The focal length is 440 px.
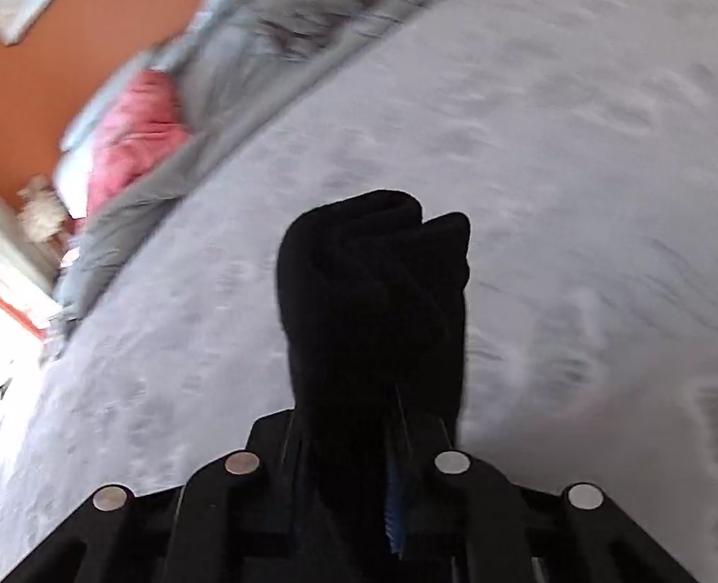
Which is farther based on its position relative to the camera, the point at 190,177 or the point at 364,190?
the point at 190,177

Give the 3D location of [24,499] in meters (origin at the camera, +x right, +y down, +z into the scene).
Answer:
(-0.616, 0.403, 0.570)

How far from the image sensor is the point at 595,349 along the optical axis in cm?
22.0

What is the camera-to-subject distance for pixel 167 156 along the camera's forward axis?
1.151 metres

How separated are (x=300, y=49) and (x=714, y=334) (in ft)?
4.243

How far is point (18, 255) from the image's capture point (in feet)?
6.169

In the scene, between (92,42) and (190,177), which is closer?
(190,177)

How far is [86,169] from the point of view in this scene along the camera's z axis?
64.08 inches

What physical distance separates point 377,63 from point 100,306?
0.882 metres

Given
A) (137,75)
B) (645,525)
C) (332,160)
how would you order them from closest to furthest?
(645,525) < (332,160) < (137,75)

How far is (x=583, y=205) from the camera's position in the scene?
286mm

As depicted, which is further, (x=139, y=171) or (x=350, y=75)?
(x=139, y=171)

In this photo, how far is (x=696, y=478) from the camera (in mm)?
143

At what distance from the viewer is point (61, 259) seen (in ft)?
7.140

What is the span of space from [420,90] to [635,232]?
0.449 m

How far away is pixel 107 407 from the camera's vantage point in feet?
1.869

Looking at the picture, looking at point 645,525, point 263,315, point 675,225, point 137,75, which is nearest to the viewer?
point 645,525

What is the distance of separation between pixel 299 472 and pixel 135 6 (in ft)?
7.418

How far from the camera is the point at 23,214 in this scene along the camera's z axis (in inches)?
72.15

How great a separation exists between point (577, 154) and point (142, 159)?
1.219 m

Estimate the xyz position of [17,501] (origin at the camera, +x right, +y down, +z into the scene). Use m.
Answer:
(-0.659, 0.426, 0.586)

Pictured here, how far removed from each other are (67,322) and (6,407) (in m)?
0.991

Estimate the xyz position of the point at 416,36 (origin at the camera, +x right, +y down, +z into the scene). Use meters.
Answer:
(0.126, -0.542, 0.818)
